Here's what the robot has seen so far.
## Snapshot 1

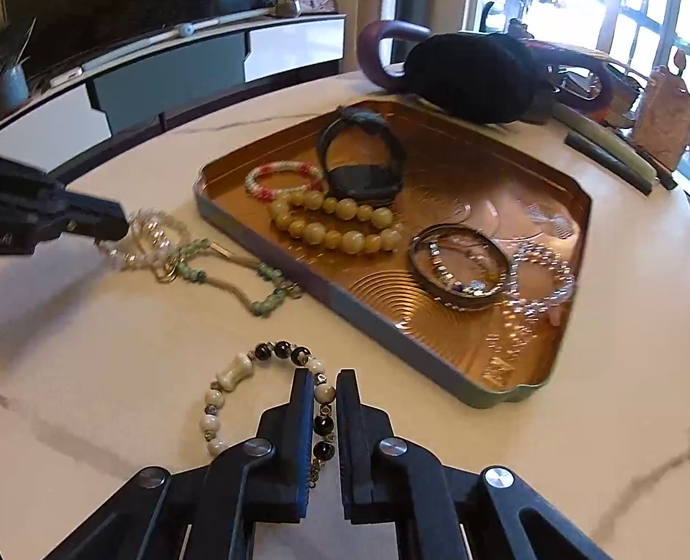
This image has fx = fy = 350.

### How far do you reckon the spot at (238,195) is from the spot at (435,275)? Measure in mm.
146

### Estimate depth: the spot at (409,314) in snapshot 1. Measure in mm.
178

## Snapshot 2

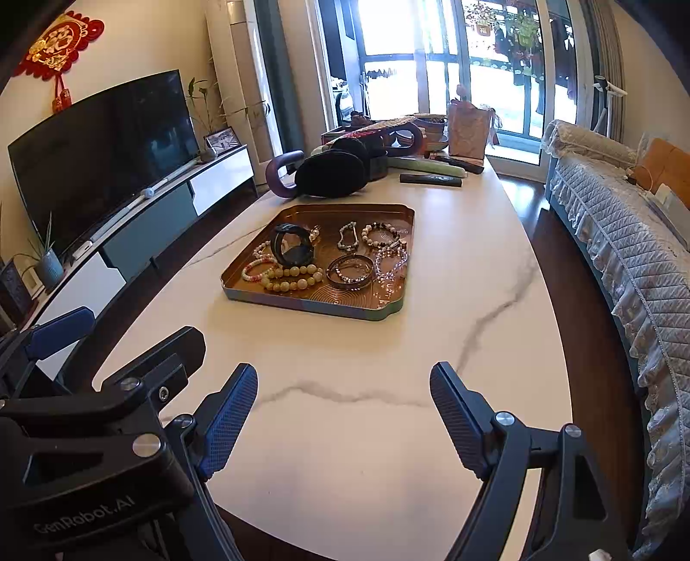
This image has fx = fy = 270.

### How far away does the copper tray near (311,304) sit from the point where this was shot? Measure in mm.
299

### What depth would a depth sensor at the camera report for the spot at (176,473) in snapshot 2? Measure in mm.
39

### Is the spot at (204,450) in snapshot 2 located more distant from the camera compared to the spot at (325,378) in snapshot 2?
nope

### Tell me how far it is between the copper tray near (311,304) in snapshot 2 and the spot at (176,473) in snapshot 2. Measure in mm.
261

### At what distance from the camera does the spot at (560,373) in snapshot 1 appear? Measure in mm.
158

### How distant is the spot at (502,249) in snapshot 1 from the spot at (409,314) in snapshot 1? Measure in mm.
82

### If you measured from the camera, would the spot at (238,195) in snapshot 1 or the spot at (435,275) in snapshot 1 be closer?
spot at (435,275) in snapshot 1

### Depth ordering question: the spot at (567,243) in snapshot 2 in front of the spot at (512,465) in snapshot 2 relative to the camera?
nope

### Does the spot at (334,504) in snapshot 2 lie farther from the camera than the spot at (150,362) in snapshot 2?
yep

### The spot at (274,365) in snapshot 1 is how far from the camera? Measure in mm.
154

